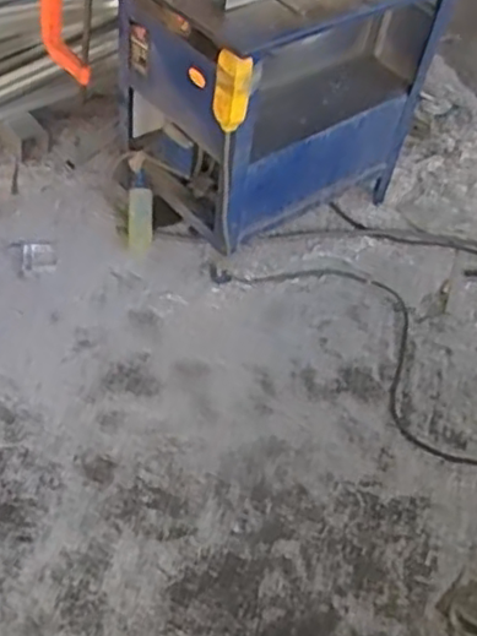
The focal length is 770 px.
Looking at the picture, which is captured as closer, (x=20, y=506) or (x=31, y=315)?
(x=20, y=506)

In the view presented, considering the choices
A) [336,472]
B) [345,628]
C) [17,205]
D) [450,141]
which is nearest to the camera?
[345,628]

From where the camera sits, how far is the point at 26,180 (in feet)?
5.77

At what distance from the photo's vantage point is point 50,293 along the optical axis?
157.6 cm

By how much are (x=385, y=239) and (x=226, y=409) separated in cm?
57.2

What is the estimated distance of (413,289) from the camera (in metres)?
1.67

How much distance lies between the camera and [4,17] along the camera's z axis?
70.77 inches

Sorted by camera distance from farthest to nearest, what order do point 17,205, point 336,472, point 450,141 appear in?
1. point 450,141
2. point 17,205
3. point 336,472

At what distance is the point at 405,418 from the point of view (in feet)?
4.89

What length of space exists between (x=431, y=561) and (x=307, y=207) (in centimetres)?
72.7

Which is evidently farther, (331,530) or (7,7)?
(7,7)

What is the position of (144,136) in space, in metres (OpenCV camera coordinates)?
(-0.212, -0.408, 1.693)

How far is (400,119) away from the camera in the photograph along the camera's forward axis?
1.63 m

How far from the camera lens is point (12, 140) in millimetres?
1761

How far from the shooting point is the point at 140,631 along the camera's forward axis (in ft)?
4.00

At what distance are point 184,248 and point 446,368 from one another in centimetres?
58.9

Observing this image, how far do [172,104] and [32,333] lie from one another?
0.53 meters

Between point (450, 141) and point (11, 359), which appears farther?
point (450, 141)

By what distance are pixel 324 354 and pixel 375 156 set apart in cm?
45.2

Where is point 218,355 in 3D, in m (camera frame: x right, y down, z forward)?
(-0.039, 0.072, 1.514)

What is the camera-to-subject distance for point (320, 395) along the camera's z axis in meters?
1.51

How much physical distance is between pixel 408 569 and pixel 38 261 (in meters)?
0.92

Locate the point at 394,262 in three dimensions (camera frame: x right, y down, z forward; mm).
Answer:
(339, -124, 1713)
